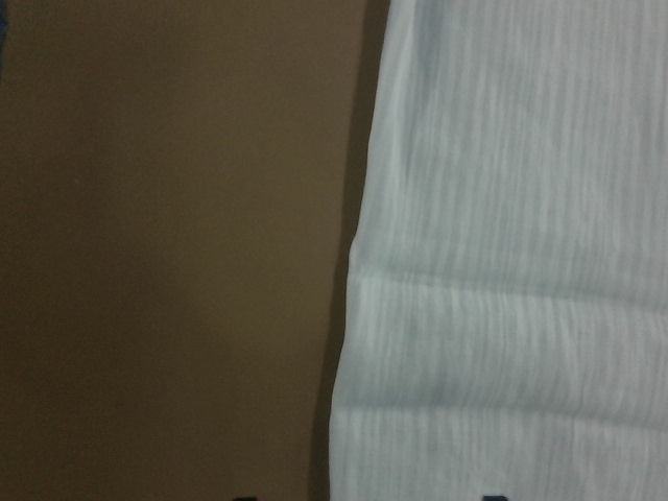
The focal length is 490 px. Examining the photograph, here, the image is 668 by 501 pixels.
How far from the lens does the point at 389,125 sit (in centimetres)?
16.6

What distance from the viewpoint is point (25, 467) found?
0.501ft

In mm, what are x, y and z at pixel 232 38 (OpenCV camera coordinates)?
(-35, -74, 167)

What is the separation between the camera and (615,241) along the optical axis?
0.174 m

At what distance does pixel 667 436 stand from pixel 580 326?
0.051 m

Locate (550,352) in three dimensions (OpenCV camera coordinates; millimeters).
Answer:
(74, 34, 168)

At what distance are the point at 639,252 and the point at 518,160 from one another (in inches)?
2.17

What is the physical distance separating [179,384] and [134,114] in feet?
0.299

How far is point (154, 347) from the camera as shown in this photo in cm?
15.8

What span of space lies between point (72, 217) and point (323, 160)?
0.277 feet

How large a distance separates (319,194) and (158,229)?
0.055 meters

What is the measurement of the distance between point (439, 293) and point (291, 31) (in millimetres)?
104

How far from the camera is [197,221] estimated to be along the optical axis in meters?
0.162

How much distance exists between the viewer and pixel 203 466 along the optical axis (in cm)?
15.7

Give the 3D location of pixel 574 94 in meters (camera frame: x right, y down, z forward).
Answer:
(0.087, -0.058, 0.176)

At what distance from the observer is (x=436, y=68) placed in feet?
0.566

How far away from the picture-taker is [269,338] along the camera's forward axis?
16.1cm

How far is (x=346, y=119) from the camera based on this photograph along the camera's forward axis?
168 millimetres
